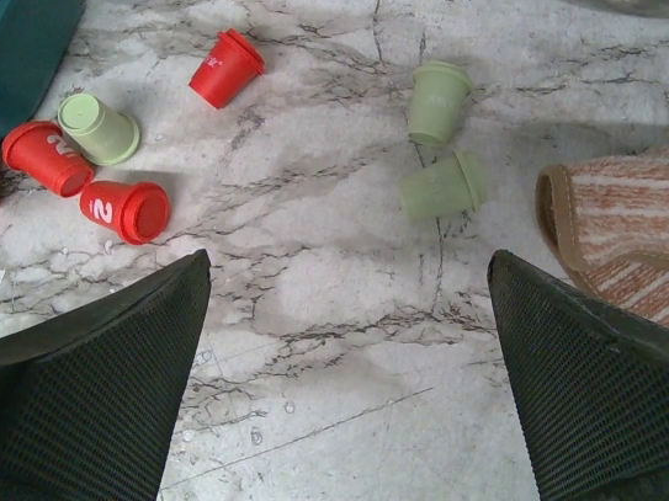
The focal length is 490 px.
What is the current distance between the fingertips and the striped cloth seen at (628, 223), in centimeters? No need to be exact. 14 cm
